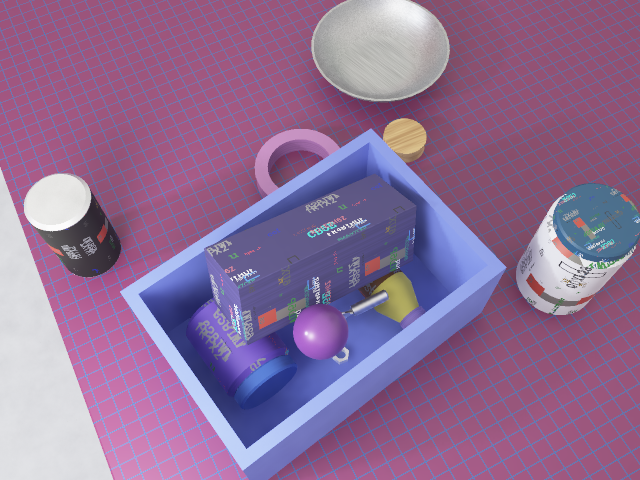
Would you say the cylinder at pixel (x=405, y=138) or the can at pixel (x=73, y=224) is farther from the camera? The cylinder
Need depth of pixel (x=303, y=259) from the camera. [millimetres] 623mm
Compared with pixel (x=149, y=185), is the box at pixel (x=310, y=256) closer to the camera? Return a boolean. True
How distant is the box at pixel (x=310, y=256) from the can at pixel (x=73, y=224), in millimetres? 240mm
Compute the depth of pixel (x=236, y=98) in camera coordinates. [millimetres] 894mm
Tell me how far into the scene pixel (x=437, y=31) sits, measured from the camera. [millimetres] 900mm
